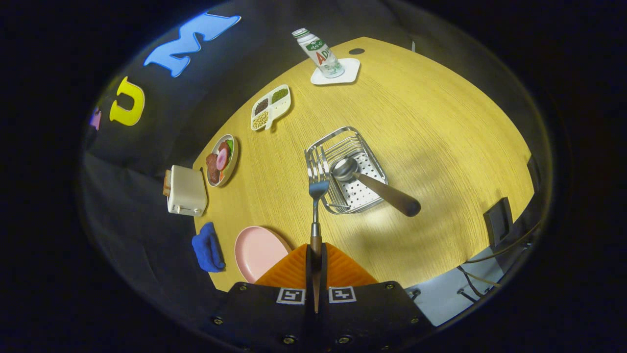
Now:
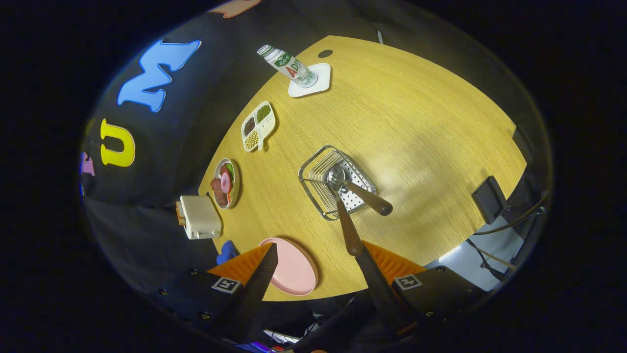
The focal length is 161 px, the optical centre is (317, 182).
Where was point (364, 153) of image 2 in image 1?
[380, 150]
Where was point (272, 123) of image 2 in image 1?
[286, 106]
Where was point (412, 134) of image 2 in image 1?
[434, 140]
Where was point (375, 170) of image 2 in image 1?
[390, 170]
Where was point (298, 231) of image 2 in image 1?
[287, 224]
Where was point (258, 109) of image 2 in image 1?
[275, 91]
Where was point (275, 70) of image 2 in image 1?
[304, 56]
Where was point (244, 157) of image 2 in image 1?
[248, 135]
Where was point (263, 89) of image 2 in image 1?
[286, 73]
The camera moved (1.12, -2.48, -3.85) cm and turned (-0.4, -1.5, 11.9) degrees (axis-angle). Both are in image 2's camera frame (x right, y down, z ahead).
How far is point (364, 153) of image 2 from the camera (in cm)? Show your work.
In image 1: (380, 150)
Lens distortion: too large to triangulate
Depth by eye ≈ 29.6 cm
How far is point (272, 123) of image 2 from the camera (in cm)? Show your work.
In image 1: (286, 106)
Lens distortion: too large to triangulate
Depth by eye ≈ 42.9 cm
